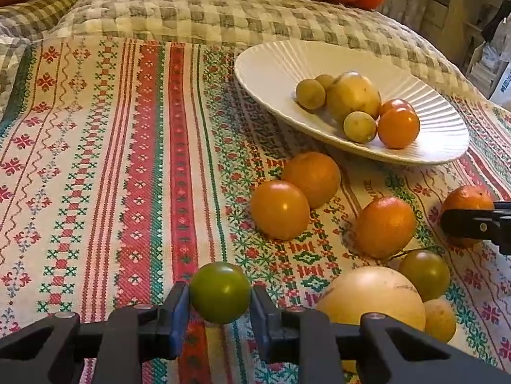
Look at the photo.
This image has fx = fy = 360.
Which of the green fruit located at x=220, y=289 or the big pale yellow fruit located at x=368, y=289 would come nearer the other if slid rightward in the camera's view?

The green fruit.

Someone faces the lens and wants the green fruit located at x=220, y=289. Starting from the big pale yellow fruit located at x=368, y=289, which way should they reach, their left or right?

Right.

Were the photo printed and hung upside down on a wall, which of the big pale yellow fruit located at x=368, y=289 or the tangerine located at x=384, y=225 would be seen nearer the floor?

The tangerine.

